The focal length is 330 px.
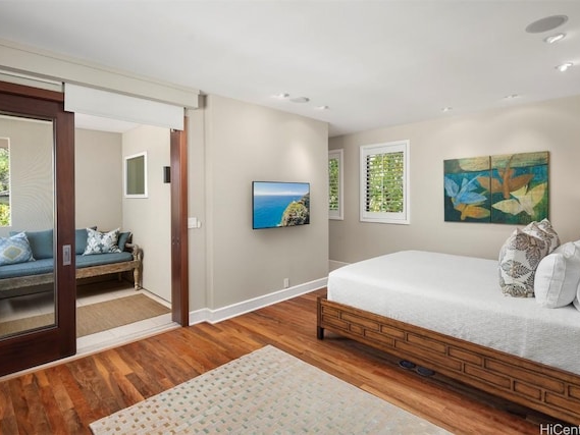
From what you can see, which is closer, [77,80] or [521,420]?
[521,420]

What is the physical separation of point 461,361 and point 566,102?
350 cm

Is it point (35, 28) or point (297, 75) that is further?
point (297, 75)

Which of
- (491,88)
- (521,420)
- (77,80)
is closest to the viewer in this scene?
(521,420)

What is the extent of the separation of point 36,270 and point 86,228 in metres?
2.70

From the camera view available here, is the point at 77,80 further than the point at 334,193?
No

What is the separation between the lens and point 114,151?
18.9 ft

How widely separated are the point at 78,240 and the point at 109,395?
3404 mm

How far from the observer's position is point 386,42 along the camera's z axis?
2.56 metres

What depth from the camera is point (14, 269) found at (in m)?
2.87

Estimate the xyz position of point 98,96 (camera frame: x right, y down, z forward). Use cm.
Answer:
(-177, -112, 310)

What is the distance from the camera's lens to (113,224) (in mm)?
5793

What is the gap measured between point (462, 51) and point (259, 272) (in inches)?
128

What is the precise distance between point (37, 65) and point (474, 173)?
16.5 ft

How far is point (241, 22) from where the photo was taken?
7.55 feet

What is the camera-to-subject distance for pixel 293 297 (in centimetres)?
477

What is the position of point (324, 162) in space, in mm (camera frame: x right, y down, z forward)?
(557, -879, 5254)

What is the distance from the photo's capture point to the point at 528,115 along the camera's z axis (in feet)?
13.5

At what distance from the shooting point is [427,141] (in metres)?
5.04

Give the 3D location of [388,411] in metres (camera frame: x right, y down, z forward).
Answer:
(0.67, 1.30, 2.20)

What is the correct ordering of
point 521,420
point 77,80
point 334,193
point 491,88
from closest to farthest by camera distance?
point 521,420 → point 77,80 → point 491,88 → point 334,193

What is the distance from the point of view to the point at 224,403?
2.33 meters

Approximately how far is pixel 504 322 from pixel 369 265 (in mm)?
1445
